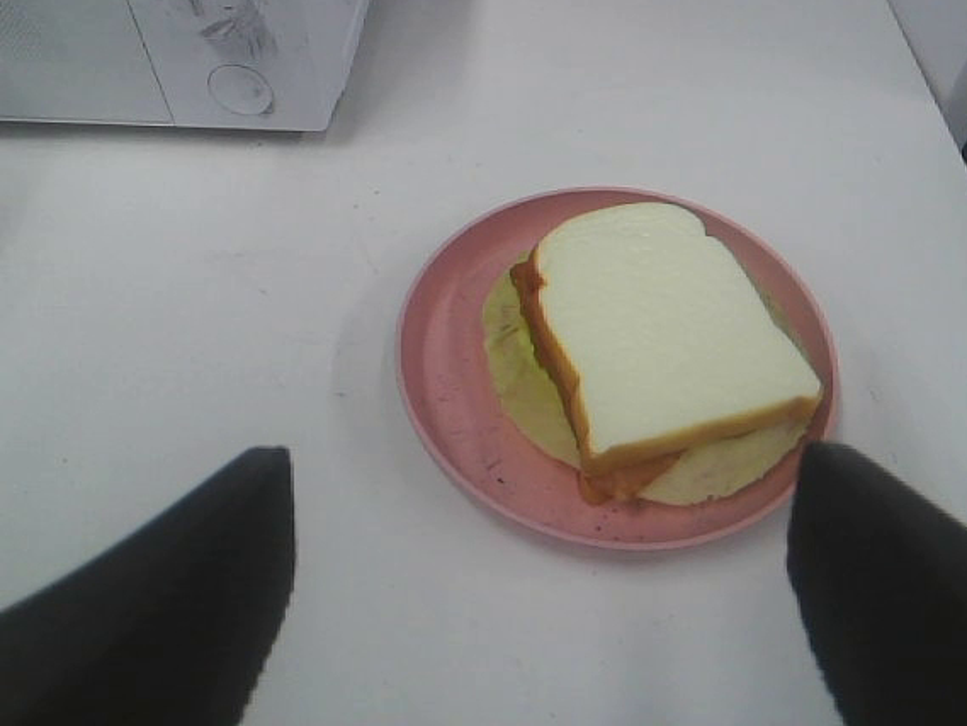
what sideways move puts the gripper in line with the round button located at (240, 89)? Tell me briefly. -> My estimate is 16.6 cm left.
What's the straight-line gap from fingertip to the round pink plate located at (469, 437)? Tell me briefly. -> Roughly 27.8 cm.
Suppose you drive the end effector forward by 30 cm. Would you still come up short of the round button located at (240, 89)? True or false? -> true
